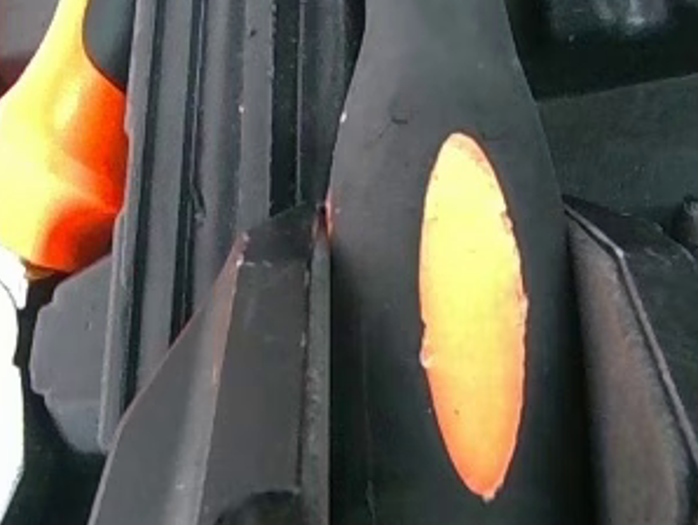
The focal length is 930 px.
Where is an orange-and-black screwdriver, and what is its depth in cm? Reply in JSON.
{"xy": [460, 521], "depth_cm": 7.1}
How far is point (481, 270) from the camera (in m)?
0.078
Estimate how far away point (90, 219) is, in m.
0.118
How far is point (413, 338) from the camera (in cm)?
7.6
